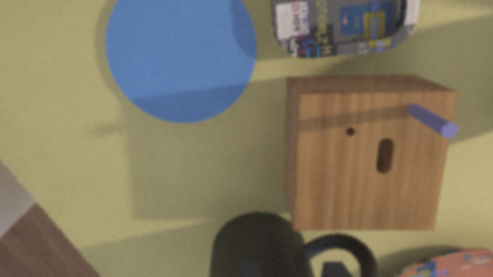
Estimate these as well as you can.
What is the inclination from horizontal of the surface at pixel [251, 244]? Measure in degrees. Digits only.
90
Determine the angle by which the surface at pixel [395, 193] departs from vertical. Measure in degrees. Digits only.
90
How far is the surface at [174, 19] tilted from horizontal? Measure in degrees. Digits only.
0
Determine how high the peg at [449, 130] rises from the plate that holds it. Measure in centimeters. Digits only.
3
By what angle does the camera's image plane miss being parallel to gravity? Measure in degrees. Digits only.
72
